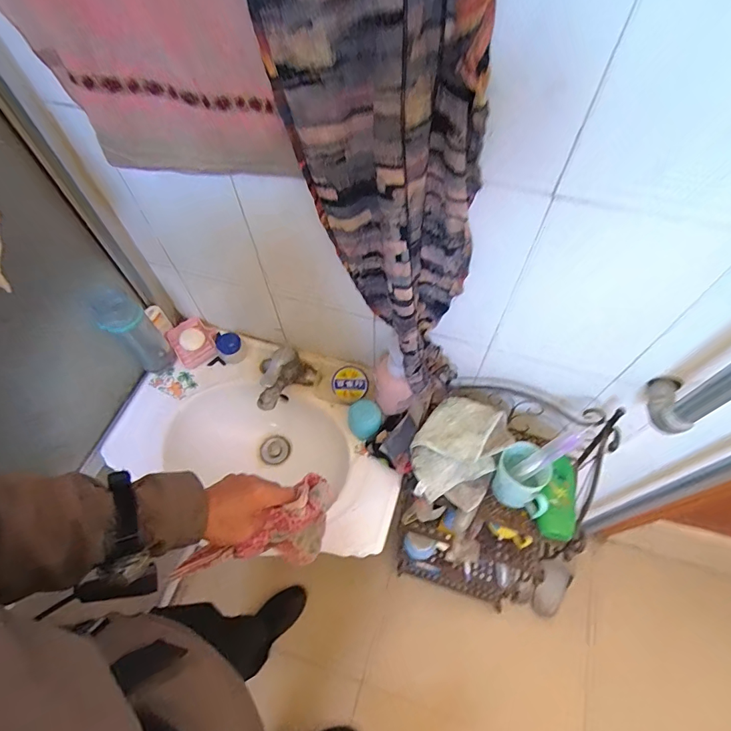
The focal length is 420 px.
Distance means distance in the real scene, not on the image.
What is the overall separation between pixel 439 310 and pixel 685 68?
372 mm

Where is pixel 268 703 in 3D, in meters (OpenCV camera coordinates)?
(-0.258, 0.903, 1.126)

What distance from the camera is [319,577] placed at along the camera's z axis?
1279mm

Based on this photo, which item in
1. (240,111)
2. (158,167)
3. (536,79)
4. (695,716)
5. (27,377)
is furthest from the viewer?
(695,716)

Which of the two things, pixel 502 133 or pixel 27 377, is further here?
pixel 27 377

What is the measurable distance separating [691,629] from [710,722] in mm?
218

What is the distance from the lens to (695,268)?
462mm

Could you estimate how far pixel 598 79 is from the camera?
13.62 inches

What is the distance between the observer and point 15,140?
64.6 cm

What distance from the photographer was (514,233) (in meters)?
0.502

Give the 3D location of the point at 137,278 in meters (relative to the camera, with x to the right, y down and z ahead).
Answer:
(-0.464, -0.178, 0.860)

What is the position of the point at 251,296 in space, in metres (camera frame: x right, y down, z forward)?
(-0.235, -0.143, 0.870)

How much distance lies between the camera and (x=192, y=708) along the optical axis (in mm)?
344

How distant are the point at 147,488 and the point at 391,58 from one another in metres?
0.472

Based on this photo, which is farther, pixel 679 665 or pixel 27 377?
pixel 679 665

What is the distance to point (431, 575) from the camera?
1.228 meters

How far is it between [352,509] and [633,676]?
1067 millimetres

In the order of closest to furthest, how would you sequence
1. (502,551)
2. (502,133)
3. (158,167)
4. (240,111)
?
1. (502,133)
2. (240,111)
3. (158,167)
4. (502,551)

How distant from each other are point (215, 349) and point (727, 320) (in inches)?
33.51

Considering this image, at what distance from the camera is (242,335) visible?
91.5 centimetres

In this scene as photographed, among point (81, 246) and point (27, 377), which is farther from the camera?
point (81, 246)

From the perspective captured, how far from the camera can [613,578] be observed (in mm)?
1260

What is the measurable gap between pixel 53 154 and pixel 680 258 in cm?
87.6
